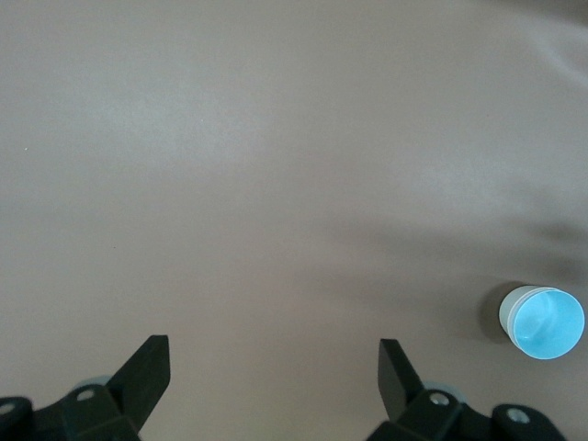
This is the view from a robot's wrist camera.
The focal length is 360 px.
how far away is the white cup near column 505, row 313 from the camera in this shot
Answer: Estimated at 59.8 cm.
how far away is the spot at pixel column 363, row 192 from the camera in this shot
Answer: Estimated at 59.5 cm.
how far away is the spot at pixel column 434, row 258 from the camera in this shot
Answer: Estimated at 61.4 cm.
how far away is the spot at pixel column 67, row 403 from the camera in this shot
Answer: Estimated at 10.1 cm.
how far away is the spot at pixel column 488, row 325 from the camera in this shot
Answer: Estimated at 63.2 cm.
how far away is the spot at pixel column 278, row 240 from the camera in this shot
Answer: Estimated at 60.0 cm.
